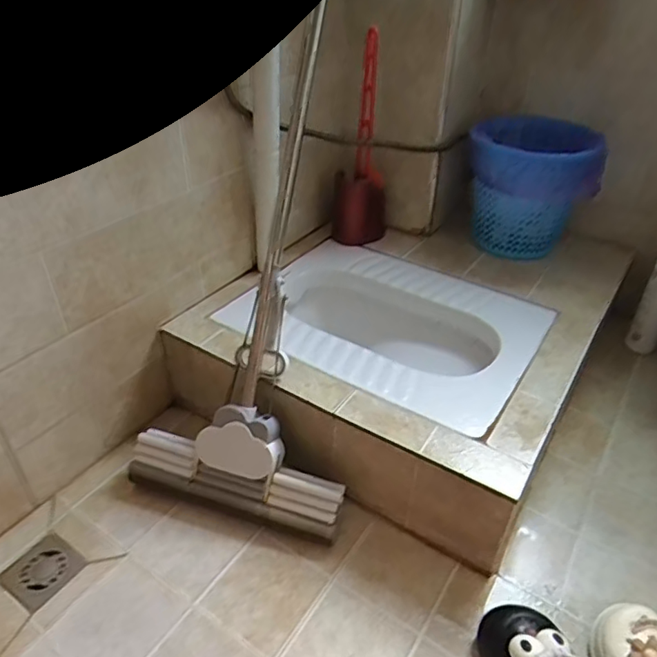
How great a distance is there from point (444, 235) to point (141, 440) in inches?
35.04

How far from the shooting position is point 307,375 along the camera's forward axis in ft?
3.130

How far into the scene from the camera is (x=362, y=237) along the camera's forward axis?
1412mm

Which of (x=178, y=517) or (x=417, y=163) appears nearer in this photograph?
(x=178, y=517)

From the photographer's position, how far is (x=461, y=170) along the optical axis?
1.372 metres

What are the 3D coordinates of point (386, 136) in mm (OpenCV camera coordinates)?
(145, -478, 1360)

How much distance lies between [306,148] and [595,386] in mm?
850

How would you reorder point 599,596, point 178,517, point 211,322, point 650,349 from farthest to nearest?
point 650,349 > point 211,322 > point 178,517 > point 599,596

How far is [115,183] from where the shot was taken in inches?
34.79

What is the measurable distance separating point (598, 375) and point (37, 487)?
1144 millimetres

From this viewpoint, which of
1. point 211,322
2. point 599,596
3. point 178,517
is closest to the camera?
point 599,596

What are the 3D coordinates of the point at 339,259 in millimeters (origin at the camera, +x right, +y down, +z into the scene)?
(26, -168, 1322)

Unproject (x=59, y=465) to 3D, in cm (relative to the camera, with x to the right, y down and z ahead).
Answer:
(-47.4, 24.2, 96.6)

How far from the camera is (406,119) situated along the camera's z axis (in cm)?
132.5

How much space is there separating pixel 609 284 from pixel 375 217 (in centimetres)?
58.1

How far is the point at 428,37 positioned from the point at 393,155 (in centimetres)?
30.1

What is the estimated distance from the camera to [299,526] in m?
0.890

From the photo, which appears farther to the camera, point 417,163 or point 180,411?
point 417,163

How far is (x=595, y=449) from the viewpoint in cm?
105.8

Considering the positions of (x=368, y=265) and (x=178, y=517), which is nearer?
(x=178, y=517)

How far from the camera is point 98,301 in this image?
0.920m

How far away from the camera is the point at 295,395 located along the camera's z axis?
3.004 ft

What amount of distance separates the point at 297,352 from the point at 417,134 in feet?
2.202
